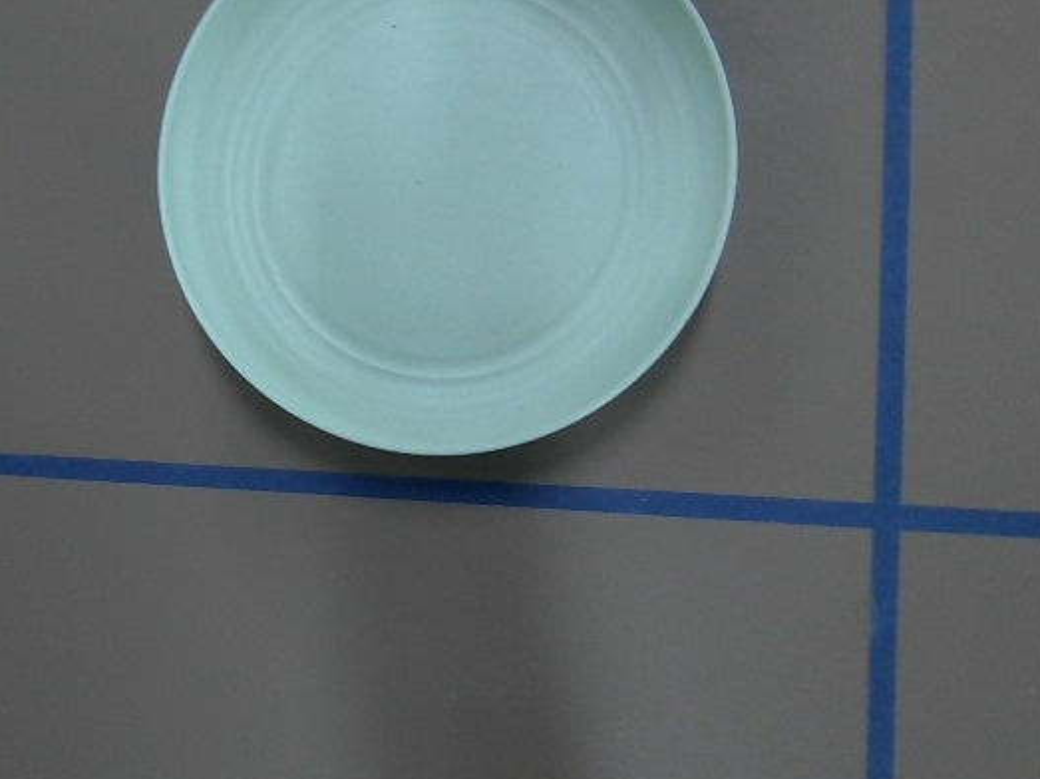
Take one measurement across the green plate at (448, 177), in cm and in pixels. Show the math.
Real size: about 23.0 cm
Opposite edges: (158, 187), (734, 187)
Size in the image = 734 - 158 = 576 px
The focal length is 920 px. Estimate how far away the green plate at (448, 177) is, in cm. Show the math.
Distance from the camera = focal length * real size / size in the image = 920 * 23.0 / 576 = 36.7 cm
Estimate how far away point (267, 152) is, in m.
0.394
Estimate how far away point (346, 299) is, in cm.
39.1
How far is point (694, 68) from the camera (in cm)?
35.5
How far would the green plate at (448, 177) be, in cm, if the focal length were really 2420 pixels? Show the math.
Distance from the camera = focal length * real size / size in the image = 2420 * 23.0 / 576 = 96.6 cm
